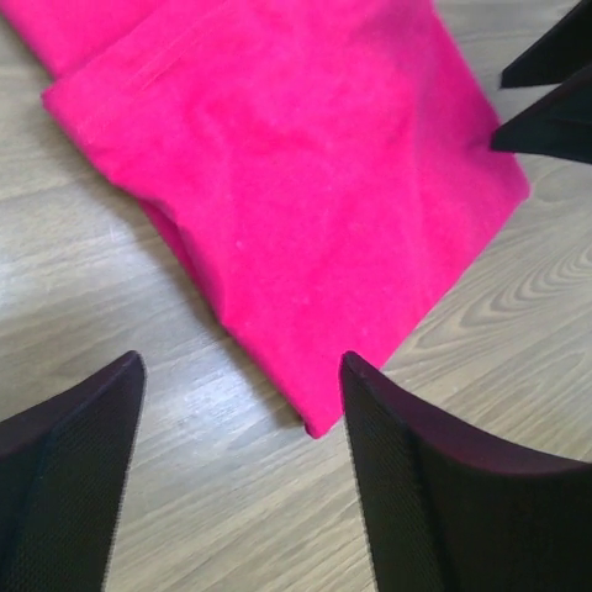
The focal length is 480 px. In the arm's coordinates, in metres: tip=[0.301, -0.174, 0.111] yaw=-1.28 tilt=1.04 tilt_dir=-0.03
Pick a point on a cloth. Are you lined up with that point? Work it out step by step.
Cloth: at (299, 142)
Spot straight below the gripper: (152, 355)
Gap right in the image: about 0.075 m
Gap up in the image: about 0.116 m
Image right, in the arm's axes = (cos(yaw), sin(yaw)) = (cos(-1.28), sin(-1.28)) = (0.287, -0.958)
Image up, in the arm's axes = (-sin(yaw), cos(yaw)) = (0.958, 0.287)
Move = gap right * image right + gap up * image up = 0.075 * (0.287, -0.958) + 0.116 * (0.958, 0.287) = (0.133, -0.039) m
New position = tip + move = (0.301, -0.174) + (0.133, -0.039) = (0.434, -0.213) m
Distance to move = sqrt(0.133^2 + (-0.039)^2) = 0.139 m
Lined up (within 0.02 m)? 0.139 >= 0.02, so no
